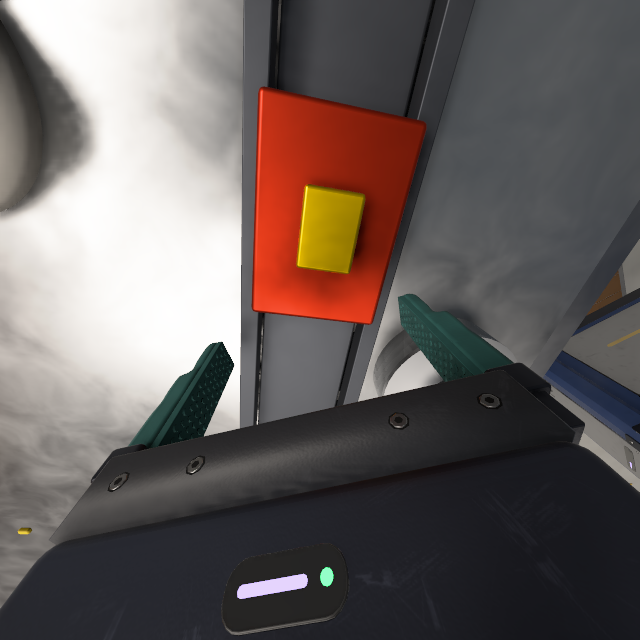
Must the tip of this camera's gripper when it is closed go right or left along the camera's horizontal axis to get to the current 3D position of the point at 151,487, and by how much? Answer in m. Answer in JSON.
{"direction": "left", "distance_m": 0.035}

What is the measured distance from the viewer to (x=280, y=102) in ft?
0.351

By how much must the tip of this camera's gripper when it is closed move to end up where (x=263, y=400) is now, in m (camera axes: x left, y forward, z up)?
(0.045, 0.063, -0.064)

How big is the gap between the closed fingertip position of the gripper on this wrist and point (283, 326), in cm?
3.8

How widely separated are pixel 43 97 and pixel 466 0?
0.212 meters

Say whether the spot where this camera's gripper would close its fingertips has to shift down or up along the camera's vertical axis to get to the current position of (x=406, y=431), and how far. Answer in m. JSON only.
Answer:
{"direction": "down", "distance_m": 0.017}

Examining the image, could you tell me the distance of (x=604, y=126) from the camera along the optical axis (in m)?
0.147

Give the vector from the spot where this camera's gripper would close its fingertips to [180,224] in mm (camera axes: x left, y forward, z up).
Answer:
(87, 7, 71)

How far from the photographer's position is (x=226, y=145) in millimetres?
142

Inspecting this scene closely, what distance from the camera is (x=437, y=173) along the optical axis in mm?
154

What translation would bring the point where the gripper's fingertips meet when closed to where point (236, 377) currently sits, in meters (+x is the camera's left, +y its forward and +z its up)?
(0.070, 0.065, -0.044)

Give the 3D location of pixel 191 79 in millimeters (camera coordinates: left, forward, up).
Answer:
(69, 129, 128)

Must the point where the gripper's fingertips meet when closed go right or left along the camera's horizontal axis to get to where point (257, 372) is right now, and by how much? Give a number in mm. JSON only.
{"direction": "left", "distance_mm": 44}

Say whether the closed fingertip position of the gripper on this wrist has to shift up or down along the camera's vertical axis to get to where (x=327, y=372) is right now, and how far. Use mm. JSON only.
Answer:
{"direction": "down", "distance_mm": 37}

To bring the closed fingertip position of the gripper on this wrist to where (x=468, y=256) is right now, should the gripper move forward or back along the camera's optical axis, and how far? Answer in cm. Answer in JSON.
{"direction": "forward", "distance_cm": 2.6}

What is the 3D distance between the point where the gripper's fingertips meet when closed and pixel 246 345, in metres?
0.051

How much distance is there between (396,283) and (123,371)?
24.1 cm

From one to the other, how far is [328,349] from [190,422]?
0.366 feet

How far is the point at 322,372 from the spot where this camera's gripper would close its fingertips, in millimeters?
64

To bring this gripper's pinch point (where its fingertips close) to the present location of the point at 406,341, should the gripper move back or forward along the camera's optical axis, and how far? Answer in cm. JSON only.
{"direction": "forward", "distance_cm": 3.9}
